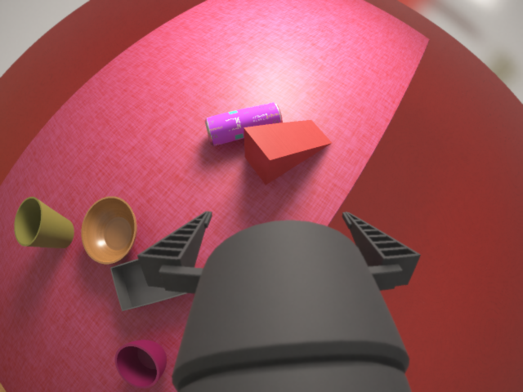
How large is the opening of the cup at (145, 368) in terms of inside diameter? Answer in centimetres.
Approx. 6.6 cm.

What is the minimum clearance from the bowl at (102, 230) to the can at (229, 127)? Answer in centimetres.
Approx. 17.4 cm.

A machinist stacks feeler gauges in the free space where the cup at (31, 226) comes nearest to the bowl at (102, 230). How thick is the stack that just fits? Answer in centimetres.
Approx. 4.8 cm.

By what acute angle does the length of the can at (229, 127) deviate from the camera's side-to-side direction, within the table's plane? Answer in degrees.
Approx. 18°.

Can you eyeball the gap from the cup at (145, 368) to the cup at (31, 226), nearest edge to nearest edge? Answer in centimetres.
Approx. 21.3 cm.

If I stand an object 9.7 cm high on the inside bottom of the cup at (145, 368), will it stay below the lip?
No.

